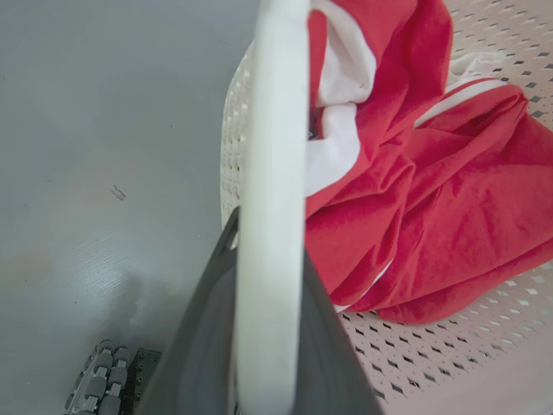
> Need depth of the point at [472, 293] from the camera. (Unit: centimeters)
About 21.2 cm.
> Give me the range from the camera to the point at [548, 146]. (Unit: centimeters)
It's 20.9 cm away.
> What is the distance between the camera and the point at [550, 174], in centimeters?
About 20.4 cm from the camera.
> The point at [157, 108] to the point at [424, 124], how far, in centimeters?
That's roughly 29.3 cm.
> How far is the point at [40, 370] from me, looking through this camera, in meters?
I'd estimate 0.345 m.
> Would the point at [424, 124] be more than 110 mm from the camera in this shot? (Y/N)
Y.
